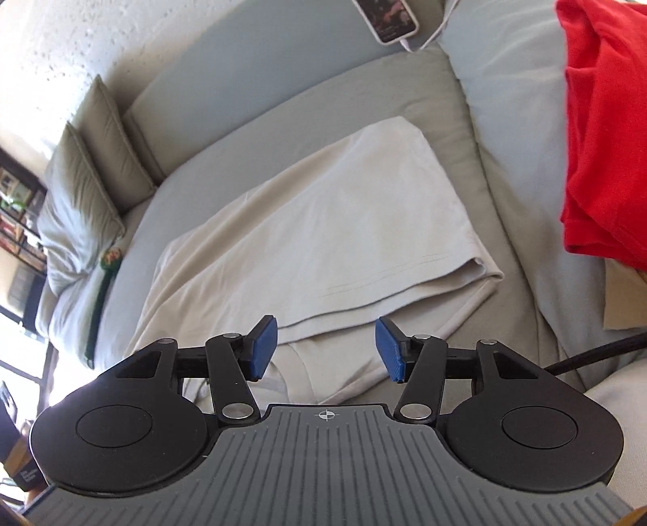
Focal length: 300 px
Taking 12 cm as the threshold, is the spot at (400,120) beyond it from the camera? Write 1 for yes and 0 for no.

1

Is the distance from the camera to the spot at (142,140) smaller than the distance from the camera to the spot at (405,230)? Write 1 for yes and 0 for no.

0

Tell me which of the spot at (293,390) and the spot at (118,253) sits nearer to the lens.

the spot at (293,390)

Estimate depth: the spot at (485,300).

18.1 cm

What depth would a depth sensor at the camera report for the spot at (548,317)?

15.1 cm

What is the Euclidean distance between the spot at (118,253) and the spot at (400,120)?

72.9 cm

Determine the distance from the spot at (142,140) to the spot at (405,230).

89.2 cm

